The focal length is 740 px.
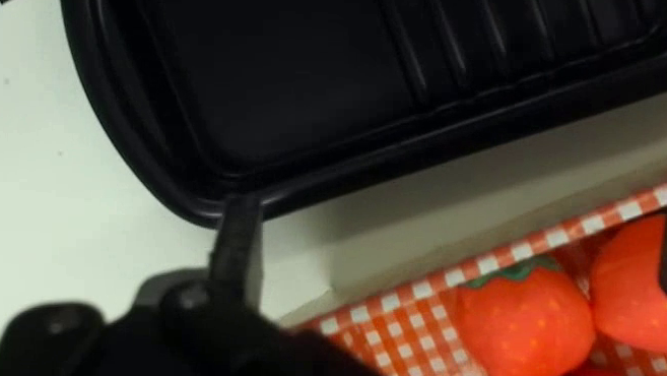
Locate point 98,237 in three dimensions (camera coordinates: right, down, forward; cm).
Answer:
(-11.3, 2.4, 36.0)

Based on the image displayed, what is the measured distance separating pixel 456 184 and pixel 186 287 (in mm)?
215

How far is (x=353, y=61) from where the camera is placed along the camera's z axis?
30.8cm

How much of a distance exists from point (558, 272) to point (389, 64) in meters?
0.105

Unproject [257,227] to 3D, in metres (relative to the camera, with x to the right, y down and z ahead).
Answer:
(-0.015, 0.008, 0.146)

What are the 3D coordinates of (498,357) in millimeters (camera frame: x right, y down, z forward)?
(61, 62, 282)

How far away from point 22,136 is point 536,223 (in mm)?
241

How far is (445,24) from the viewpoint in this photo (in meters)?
0.297

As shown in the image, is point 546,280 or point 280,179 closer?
point 546,280

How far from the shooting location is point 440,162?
0.293 meters

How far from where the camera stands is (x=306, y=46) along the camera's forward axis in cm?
31.0

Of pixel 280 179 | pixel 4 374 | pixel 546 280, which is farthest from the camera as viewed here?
pixel 280 179

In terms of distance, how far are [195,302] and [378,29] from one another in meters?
0.209

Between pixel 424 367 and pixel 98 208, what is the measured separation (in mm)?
169

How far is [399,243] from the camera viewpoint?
0.330 m

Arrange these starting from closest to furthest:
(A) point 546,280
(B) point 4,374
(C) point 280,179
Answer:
(B) point 4,374 < (A) point 546,280 < (C) point 280,179

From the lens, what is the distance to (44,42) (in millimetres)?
336

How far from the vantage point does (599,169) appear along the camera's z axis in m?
0.305

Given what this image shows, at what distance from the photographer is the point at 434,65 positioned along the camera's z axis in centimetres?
30.2

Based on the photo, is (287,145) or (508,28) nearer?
(508,28)

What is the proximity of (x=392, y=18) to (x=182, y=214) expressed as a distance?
0.120 m

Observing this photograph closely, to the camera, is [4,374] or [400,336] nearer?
[4,374]

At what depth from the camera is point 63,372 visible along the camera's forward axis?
0.099 metres
